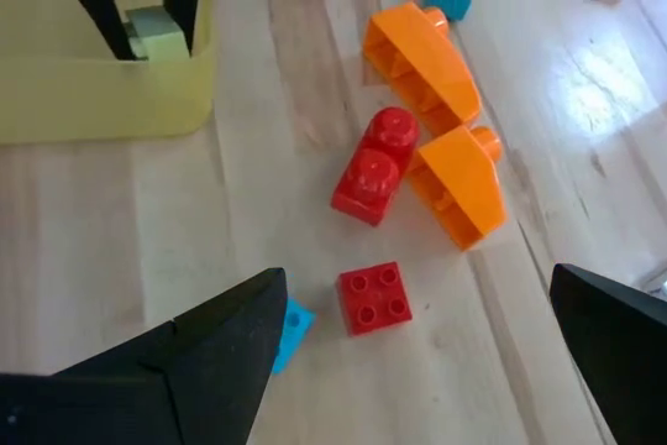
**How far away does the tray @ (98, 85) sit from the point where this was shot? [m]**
I'd estimate 0.18 metres.

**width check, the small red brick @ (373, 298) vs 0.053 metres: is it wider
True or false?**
False

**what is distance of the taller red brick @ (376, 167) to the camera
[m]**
Approximately 0.21 metres.

